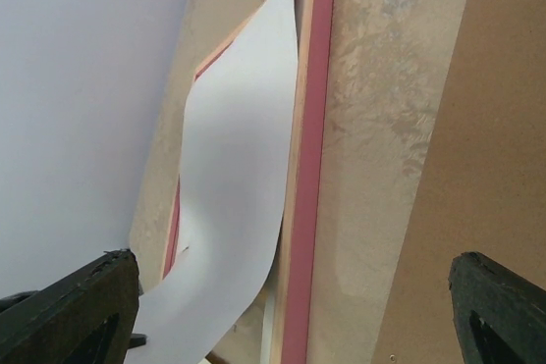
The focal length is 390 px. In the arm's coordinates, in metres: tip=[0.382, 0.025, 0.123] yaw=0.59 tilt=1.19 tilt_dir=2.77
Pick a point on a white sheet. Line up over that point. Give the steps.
White sheet: pixel (240, 103)
Going straight down, the gripper lands at: (528, 288)
Error right in the image ≈ -0.254 m
Error up in the image ≈ 0.198 m
Image right, in the arm's axes = (cos(yaw), sin(yaw)) = (cos(0.59), sin(0.59)) = (0.831, 0.556)
Image up, in the arm's axes = (-sin(yaw), cos(yaw)) = (-0.556, 0.831)
Move = error right × image right + error up × image up = -0.254 × (0.831, 0.556) + 0.198 × (-0.556, 0.831) = (-0.321, 0.023) m
Target = tip + move = (0.382, 0.025) + (-0.321, 0.023) = (0.061, 0.048) m
Distance to move = √((-0.321)² + 0.023²) = 0.322 m
Lined up before the move (within 0.02 m)? 0.322 ≥ 0.02, so no
